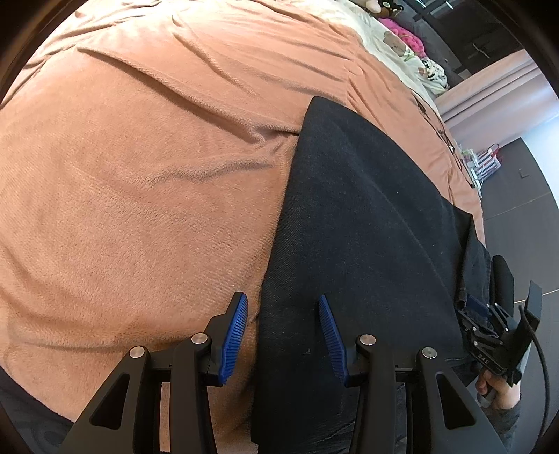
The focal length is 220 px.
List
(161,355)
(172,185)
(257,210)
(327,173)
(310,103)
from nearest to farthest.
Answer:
(161,355), (172,185), (257,210), (327,173), (310,103)

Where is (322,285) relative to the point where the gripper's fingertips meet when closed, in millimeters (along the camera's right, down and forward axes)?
(29, -5, 9)

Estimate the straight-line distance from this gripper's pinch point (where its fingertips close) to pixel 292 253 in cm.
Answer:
2.8

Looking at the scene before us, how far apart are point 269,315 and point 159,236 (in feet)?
0.254

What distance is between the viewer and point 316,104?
19.7cm

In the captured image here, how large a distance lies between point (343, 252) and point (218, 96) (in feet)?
0.553

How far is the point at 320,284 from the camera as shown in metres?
0.138

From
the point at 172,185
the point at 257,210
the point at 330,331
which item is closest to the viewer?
the point at 330,331

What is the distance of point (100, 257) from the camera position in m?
0.085

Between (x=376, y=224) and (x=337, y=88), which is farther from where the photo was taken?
(x=337, y=88)

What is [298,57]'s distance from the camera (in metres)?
0.249

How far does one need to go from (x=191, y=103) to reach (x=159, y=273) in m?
0.137

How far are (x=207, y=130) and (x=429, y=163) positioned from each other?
465 millimetres

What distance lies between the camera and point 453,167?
0.502 metres

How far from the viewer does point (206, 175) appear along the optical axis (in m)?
0.129

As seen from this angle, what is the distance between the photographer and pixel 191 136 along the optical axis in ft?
0.437

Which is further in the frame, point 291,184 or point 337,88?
point 337,88

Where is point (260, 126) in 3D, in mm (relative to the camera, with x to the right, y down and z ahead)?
(-16, -96, 160)

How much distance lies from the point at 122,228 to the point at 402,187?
0.866 ft

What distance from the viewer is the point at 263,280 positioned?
13.0 centimetres

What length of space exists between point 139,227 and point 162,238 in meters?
0.015

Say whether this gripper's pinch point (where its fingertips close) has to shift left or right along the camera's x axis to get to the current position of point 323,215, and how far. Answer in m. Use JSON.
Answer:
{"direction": "right", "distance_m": 0.032}

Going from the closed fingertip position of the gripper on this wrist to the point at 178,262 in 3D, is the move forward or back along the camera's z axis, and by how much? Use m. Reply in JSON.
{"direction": "back", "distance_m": 0.023}

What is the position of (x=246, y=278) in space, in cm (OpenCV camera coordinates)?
(-1.9, 2.2, 12.4)

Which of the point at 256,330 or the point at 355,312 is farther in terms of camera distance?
the point at 355,312

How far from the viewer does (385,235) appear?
18.1cm

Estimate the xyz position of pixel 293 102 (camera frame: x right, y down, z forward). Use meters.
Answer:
(0.015, -0.150, 0.198)
